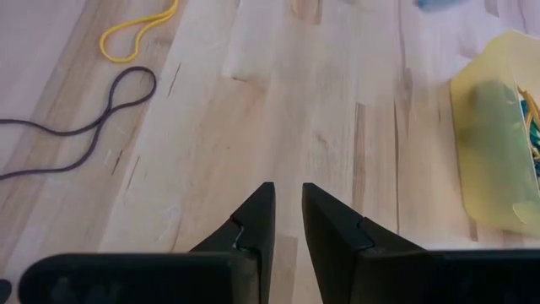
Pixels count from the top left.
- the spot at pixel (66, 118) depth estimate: 7.6 in
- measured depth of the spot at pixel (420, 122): 11.0 in
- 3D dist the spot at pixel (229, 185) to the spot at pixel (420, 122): 8.2 in
